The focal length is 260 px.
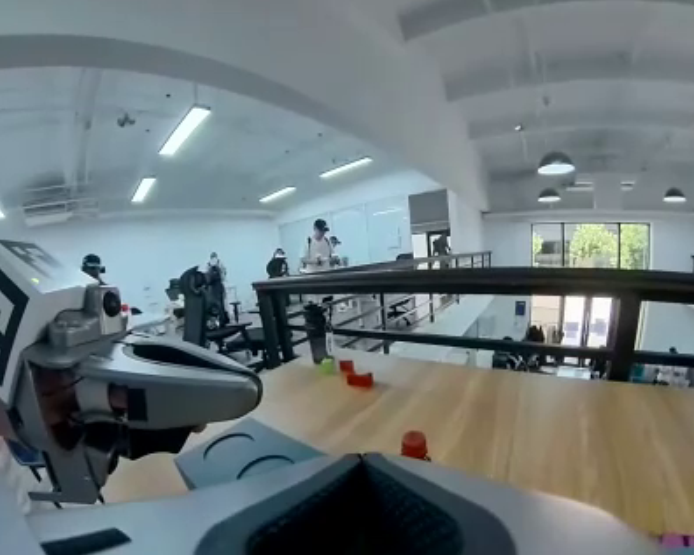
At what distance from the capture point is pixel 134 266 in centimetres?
501.9

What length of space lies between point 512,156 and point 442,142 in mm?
3046

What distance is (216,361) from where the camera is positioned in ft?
0.533

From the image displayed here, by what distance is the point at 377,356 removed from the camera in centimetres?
83.1

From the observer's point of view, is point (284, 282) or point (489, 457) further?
point (284, 282)

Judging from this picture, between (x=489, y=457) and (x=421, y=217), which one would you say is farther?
(x=421, y=217)

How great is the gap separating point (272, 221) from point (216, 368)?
24.832 ft

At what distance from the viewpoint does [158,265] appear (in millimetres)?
5402

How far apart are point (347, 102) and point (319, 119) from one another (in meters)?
0.275

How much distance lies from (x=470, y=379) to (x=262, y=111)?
4.717 meters

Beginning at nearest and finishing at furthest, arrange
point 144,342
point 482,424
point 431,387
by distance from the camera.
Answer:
1. point 144,342
2. point 482,424
3. point 431,387

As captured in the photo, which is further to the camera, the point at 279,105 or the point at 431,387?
the point at 279,105

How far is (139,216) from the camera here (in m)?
5.150

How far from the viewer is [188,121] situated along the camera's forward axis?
2.613 meters

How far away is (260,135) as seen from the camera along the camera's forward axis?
4.600 meters

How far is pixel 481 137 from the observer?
485.1cm

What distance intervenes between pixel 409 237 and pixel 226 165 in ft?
13.847

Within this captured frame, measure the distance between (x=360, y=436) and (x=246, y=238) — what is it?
6.994 metres

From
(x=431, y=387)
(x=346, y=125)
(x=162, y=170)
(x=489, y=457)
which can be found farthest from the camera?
(x=162, y=170)

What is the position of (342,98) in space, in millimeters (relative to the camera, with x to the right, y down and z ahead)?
(-47, -1419, 1956)

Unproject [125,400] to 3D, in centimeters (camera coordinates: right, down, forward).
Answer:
(-12.2, 6.1, 11.0)

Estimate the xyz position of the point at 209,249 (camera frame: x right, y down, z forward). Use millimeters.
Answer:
(-3375, -763, 6225)

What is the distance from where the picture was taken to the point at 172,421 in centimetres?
12.1
